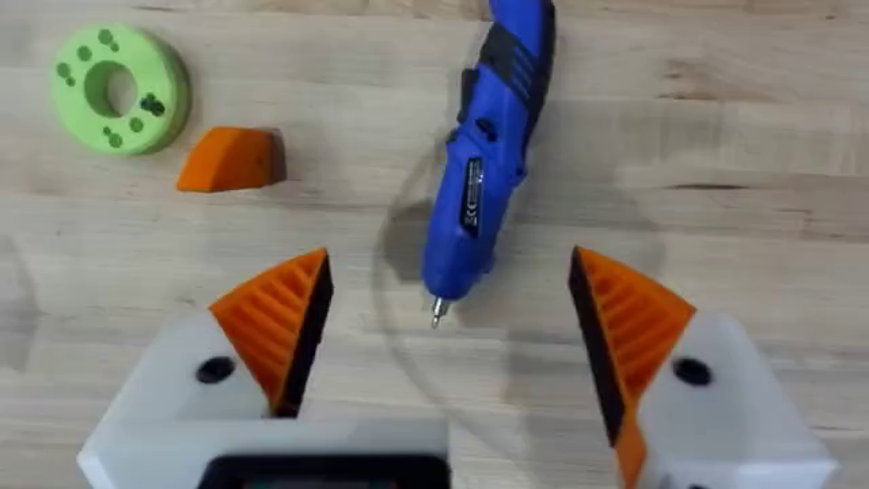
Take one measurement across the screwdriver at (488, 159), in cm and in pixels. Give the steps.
Actual size ≈ 5.2 cm
Edges: (445, 149), (524, 169)
Size in pixels = sqrt((524 - 445)^2 + (169 - 149)^2) = 81 px
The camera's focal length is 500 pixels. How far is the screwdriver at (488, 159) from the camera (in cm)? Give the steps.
Distance from the camera = focal length * actual size / size in pixels = 500 * 5.2 / 81 = 32.1 cm
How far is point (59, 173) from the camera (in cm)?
36.9
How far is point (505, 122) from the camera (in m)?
0.31
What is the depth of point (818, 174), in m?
0.34
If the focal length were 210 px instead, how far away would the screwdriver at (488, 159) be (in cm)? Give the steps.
Distance from the camera = focal length * actual size / size in pixels = 210 * 5.2 / 81 = 13.5 cm
